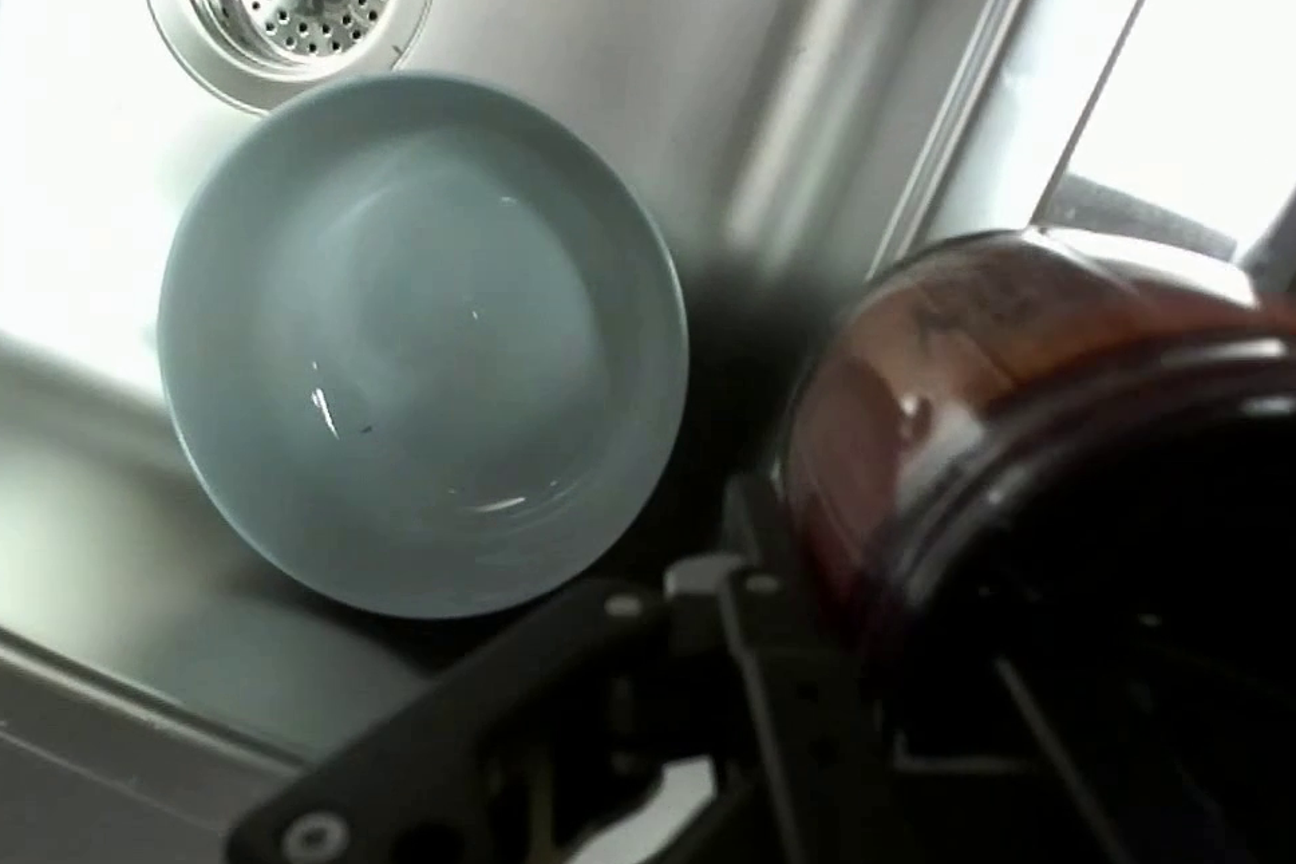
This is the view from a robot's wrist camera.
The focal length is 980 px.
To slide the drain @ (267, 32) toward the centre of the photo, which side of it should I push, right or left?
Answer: left
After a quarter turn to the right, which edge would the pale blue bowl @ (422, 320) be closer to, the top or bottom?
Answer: top
